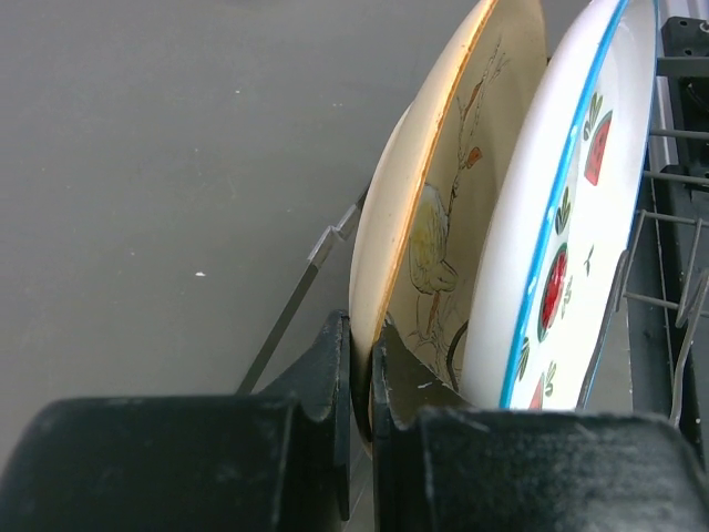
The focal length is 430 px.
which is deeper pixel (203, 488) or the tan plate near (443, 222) the tan plate near (443, 222)
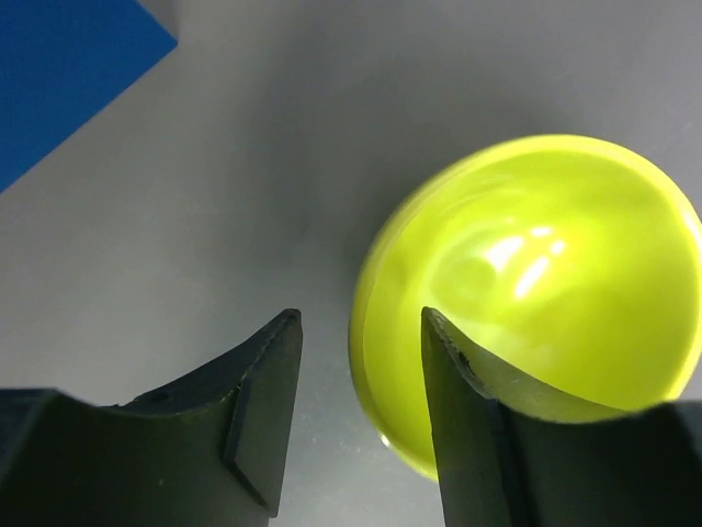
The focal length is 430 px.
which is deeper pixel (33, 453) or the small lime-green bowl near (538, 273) the small lime-green bowl near (538, 273)
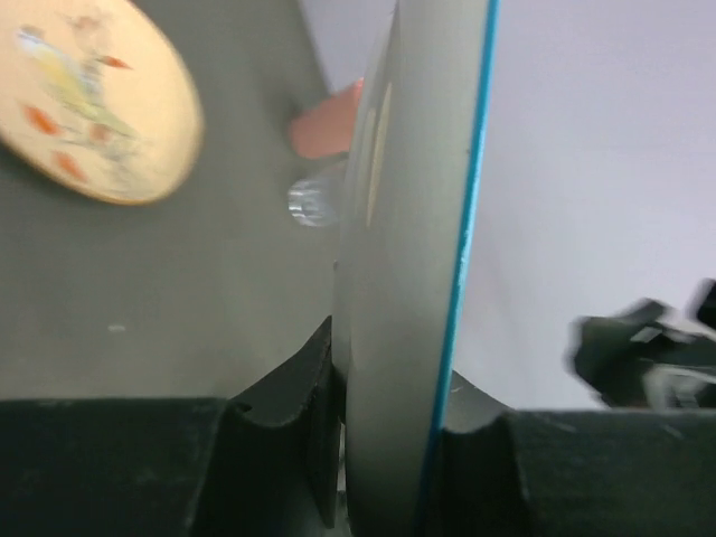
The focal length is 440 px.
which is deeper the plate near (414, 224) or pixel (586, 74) pixel (586, 74)
